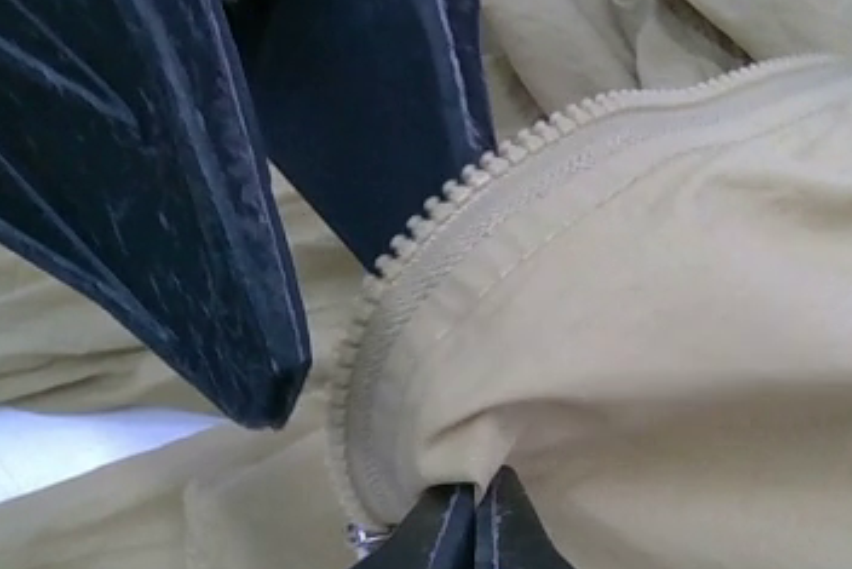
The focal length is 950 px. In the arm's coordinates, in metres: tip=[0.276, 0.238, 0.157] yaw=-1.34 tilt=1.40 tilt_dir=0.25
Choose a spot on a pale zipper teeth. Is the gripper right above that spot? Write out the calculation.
Pale zipper teeth: pixel (473, 173)
Going straight down, the gripper lands at: (478, 487)
Gap right in the image ≈ 0.006 m
Gap up in the image ≈ 0.033 m
Image right, in the arm's axes = (cos(yaw), sin(yaw)) = (cos(-1.34), sin(-1.34)) = (0.229, -0.973)
Image up, in the arm's axes = (-sin(yaw), cos(yaw)) = (0.973, 0.229)
Move = gap right × image right + gap up × image up = 0.006 × (0.229, -0.973) + 0.033 × (0.973, 0.229) = (0.033, 0.002) m
Target = tip + move = (0.276, 0.238) + (0.033, 0.002) = (0.309, 0.240) m
Distance to move = √(0.033² + 0.002²) = 0.033 m
Lined up (within 0.02 m)? 0.033 ≥ 0.02, so no
